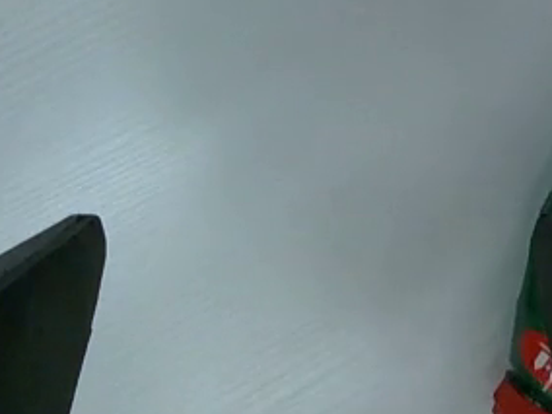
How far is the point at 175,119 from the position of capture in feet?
1.098

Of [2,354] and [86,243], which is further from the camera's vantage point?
[86,243]

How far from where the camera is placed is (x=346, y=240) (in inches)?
13.82

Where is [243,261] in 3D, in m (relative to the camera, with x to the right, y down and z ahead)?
(-0.014, 0.024, 0.352)

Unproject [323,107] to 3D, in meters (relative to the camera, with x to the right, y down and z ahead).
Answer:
(0.021, -0.044, 0.335)

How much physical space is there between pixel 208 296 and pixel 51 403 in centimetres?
22.7

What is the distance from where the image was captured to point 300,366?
366 millimetres

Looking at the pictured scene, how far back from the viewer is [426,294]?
0.359 metres

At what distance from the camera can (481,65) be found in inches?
13.08

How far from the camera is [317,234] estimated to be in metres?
0.350

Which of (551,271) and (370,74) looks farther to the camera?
(370,74)

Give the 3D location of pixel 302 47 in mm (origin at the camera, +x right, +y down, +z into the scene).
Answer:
(12, -70, 328)

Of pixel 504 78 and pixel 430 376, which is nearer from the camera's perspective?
pixel 504 78

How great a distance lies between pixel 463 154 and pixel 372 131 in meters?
0.044

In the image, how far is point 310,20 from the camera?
0.325 metres

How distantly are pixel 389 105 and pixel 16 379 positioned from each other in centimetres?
24.8

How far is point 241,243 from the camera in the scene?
35.0 cm

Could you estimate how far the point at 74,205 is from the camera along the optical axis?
0.343 m

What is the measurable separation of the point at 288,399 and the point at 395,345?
0.057 metres

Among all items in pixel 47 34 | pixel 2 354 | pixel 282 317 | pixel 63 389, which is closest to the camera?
pixel 2 354

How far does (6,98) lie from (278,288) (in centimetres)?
14.6

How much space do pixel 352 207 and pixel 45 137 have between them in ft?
0.455

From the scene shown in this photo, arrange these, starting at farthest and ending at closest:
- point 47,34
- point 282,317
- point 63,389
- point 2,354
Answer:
point 282,317 > point 47,34 > point 63,389 > point 2,354
